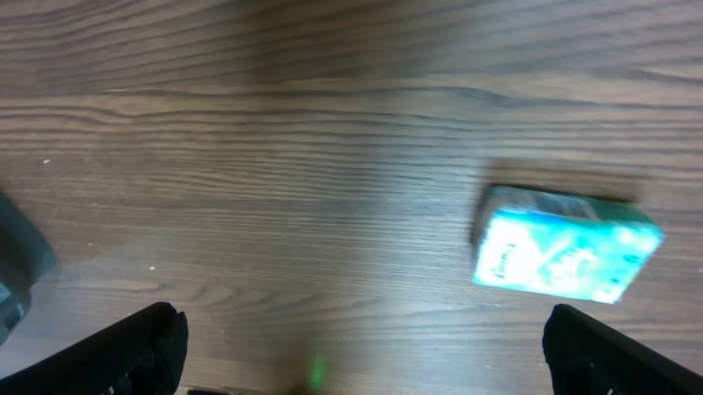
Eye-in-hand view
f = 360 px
The left-right offset of the mint-green wipes pack at (567, 246) with respect to the end effector is 105 mm right.
From the lens, the mint-green wipes pack at (567, 246) is about 171 mm away.
